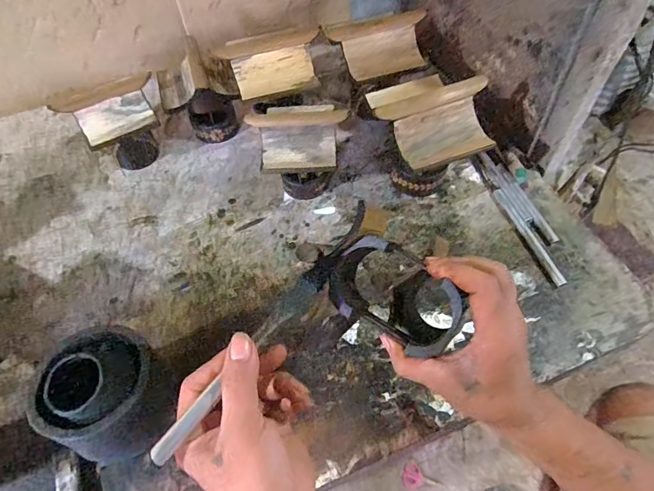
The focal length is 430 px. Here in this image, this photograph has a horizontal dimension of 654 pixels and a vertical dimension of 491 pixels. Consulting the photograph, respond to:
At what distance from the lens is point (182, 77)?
63.7 centimetres

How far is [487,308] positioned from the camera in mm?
295

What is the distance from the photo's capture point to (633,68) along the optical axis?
0.826 metres

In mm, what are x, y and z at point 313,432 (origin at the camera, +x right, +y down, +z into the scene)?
(-14, 195, 440)

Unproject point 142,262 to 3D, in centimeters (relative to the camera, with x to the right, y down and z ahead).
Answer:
(-24.6, 2.3, 57.7)

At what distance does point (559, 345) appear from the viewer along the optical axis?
18.66 inches

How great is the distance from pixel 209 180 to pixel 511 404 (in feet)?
1.681

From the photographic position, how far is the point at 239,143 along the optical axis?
69.5 centimetres

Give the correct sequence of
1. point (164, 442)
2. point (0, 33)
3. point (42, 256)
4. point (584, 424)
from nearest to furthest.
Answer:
point (164, 442) → point (584, 424) → point (42, 256) → point (0, 33)

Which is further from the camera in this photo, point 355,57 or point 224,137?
point 224,137

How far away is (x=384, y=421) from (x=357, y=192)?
31.8cm

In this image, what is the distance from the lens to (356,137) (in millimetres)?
677

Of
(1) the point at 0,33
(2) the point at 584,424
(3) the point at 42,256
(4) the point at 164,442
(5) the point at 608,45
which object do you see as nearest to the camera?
(4) the point at 164,442

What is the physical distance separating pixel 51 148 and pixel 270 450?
2.140 feet

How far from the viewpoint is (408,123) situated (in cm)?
51.8

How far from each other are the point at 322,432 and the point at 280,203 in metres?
0.320

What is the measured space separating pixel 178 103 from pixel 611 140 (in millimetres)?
917

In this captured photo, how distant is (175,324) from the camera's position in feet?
1.700

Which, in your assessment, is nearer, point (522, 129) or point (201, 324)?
point (201, 324)

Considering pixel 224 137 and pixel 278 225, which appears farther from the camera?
pixel 224 137

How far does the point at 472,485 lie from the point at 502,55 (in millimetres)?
807

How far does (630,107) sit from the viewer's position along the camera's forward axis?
0.880 m

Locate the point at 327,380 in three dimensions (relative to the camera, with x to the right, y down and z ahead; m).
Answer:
(0.000, 0.150, 0.469)
